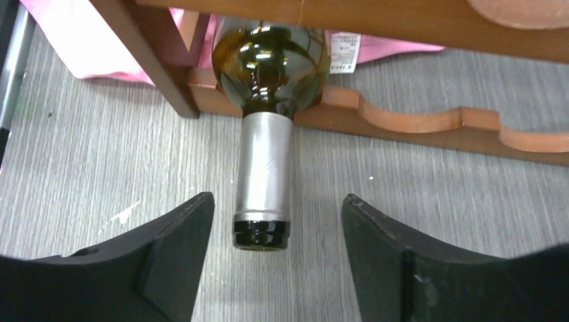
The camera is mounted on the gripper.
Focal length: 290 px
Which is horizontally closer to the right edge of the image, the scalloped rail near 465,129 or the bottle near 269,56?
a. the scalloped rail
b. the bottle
a
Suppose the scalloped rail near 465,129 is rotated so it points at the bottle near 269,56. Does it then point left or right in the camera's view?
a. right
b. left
b
